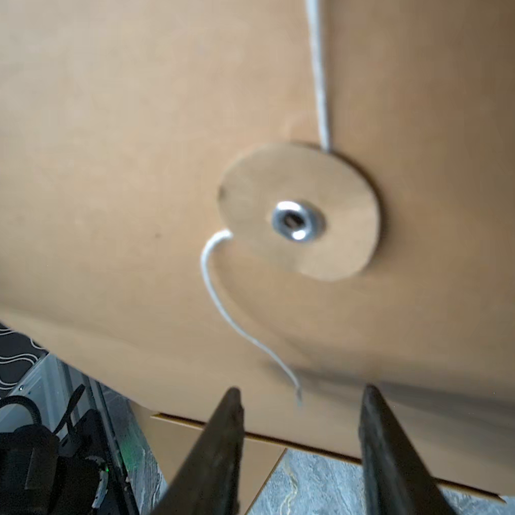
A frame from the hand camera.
Which way is the round paper button at column 299, row 215 from the fingertips, left or right, and how far?
left: 0.1cm
For the tool to point directly at the round paper button at column 299, row 215, does it move up or down in the camera picture?
up
